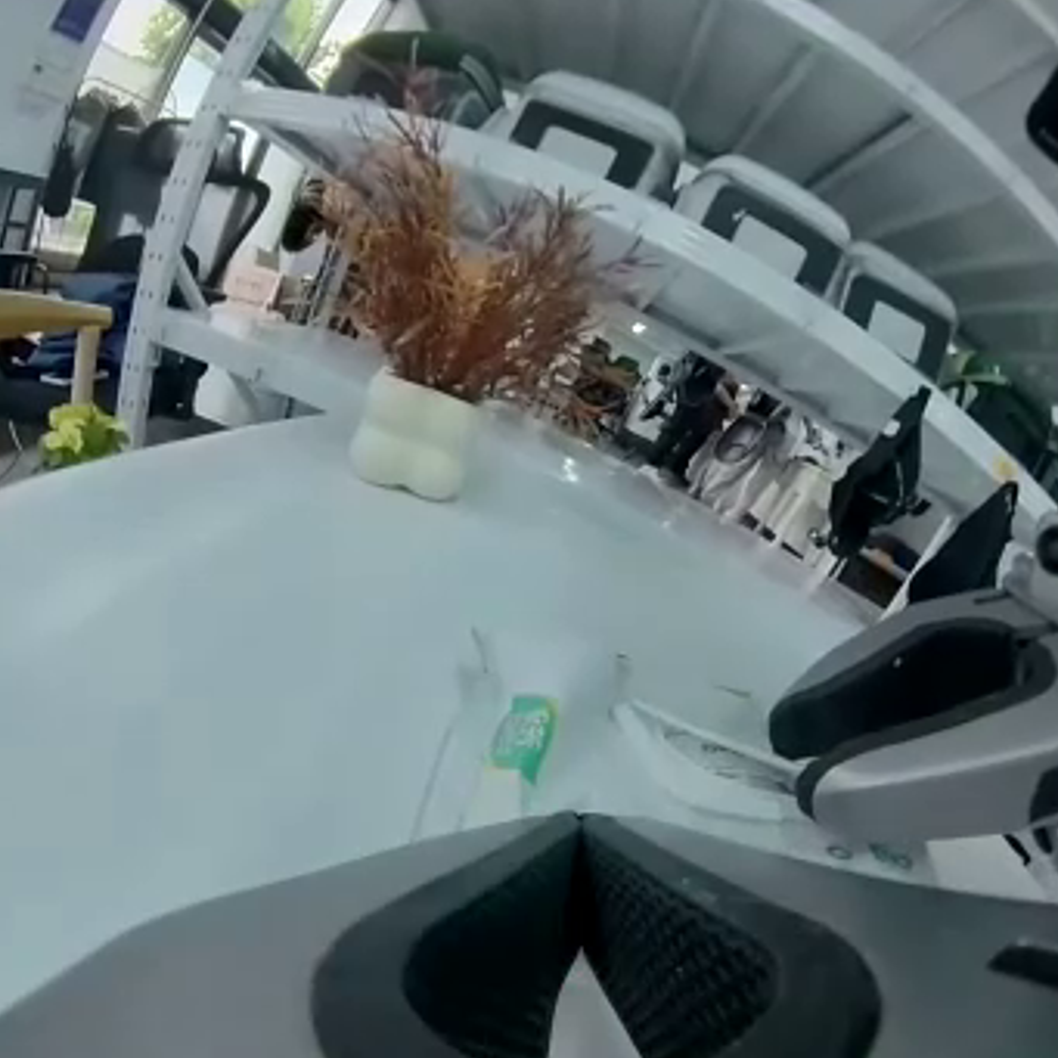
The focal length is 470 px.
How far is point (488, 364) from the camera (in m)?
0.317
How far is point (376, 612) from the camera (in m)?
0.203
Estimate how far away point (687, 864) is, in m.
0.083
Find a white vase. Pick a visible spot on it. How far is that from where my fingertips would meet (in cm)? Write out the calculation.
Where the fingertips would meet: at (599, 806), depth ≈ 11.0 cm
White vase: at (411, 442), depth ≈ 32.0 cm
Ahead = object depth − fingertip depth = 32.0 − 11.0 = 21.0 cm
Right of the fingertips ≈ -12.1 cm
Down from the fingertips ≈ -16.2 cm
Total distance = √(ahead² + right² + down²) = √(21.0² + (-12.1)² + (-16.2)²) = 29.2 cm
